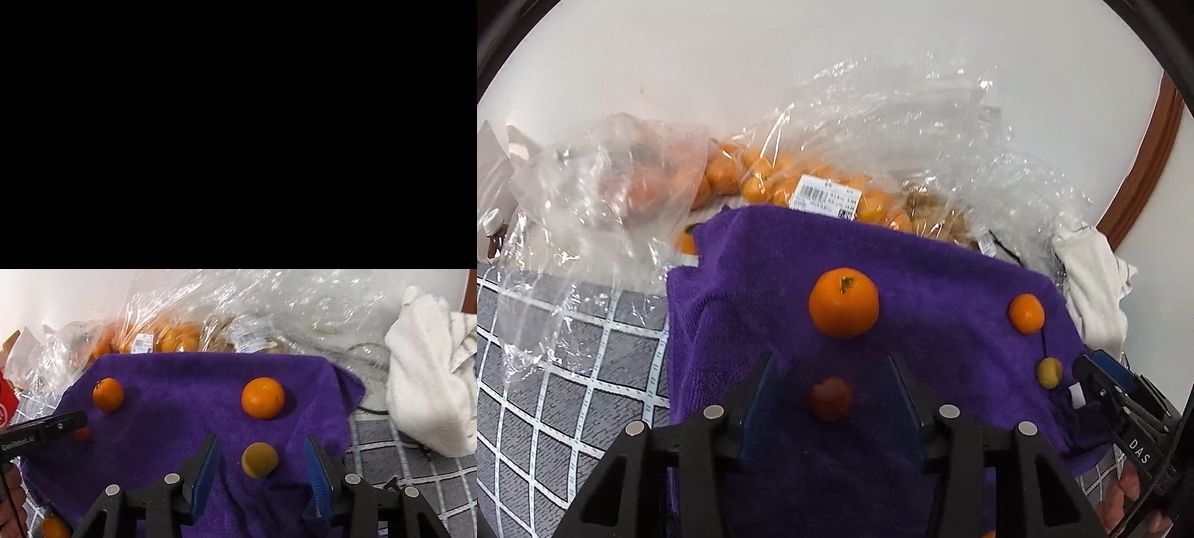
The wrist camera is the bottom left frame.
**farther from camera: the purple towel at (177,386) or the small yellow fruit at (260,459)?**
The purple towel.

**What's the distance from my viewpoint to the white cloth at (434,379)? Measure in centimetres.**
Close to 13.7 centimetres.

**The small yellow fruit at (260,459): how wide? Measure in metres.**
0.028 metres wide.

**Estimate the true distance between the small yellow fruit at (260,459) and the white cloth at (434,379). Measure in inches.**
Roughly 6.5 inches in a straight line.

